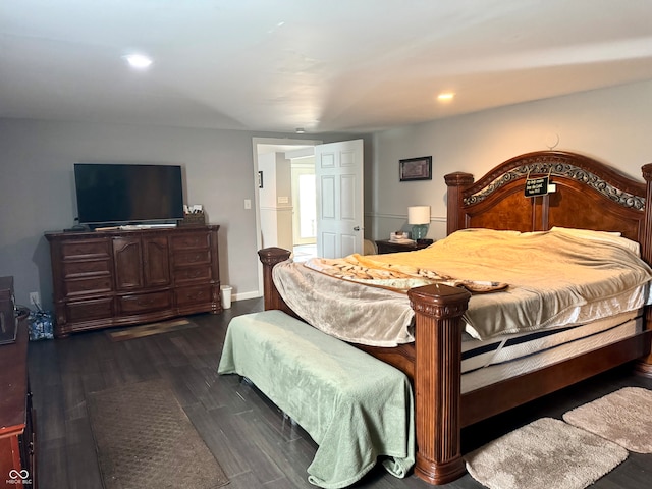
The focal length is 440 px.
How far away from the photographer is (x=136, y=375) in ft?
10.9

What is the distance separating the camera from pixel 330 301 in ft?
8.85

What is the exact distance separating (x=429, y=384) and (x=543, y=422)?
1.00m

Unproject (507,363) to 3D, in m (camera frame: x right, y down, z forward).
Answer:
(0.99, 0.65, 2.38)

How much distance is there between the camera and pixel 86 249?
4.29 metres

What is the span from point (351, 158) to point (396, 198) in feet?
2.89

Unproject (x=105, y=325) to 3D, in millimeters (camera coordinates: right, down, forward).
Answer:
(-2232, 820, 4418)

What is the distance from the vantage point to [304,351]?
2.49 metres

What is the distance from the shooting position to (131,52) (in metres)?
2.37

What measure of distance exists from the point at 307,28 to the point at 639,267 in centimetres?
282

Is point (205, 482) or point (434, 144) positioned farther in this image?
point (434, 144)

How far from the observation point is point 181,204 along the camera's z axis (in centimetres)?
496

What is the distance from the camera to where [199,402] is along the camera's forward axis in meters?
2.86

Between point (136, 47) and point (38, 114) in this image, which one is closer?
point (136, 47)

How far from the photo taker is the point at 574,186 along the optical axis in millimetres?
3715

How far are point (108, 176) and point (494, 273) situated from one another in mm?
3862

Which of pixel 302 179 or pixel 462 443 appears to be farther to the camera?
pixel 302 179

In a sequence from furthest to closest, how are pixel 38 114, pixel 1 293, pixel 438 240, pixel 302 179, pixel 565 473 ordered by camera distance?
pixel 302 179 → pixel 438 240 → pixel 38 114 → pixel 1 293 → pixel 565 473

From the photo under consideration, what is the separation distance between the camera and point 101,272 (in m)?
4.37

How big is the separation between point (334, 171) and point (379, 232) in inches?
45.3

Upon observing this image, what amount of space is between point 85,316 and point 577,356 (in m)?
4.27

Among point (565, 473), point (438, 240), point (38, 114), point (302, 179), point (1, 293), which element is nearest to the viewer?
point (565, 473)

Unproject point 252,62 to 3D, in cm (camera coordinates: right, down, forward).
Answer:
(-44, -109, 261)
